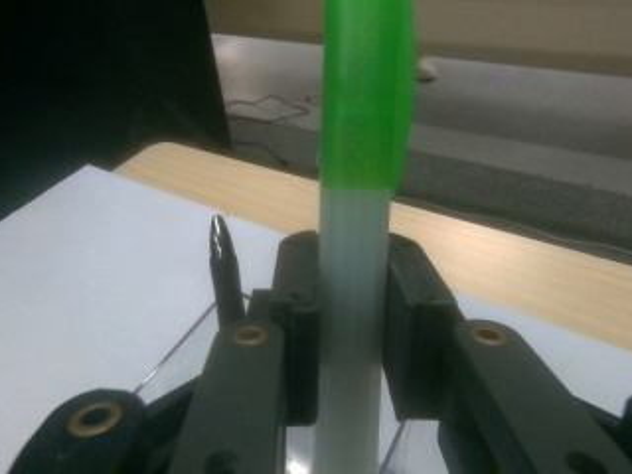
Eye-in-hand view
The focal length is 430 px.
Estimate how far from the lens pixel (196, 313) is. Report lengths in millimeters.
305 mm
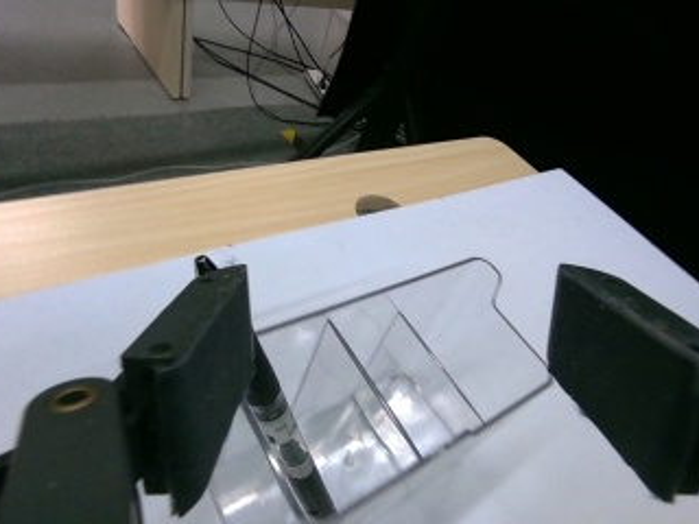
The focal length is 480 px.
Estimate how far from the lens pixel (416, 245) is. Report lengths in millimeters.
372 mm
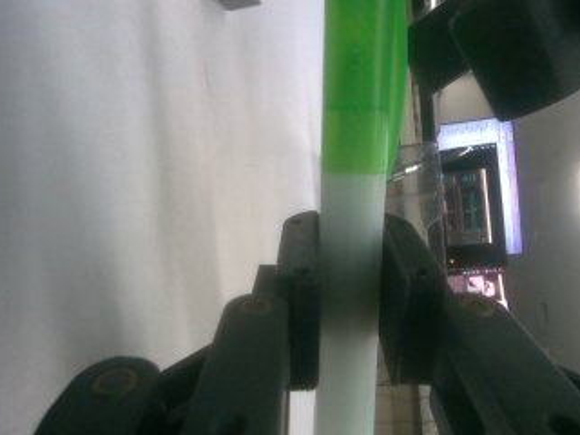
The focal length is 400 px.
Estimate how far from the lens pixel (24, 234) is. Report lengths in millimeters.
88 mm
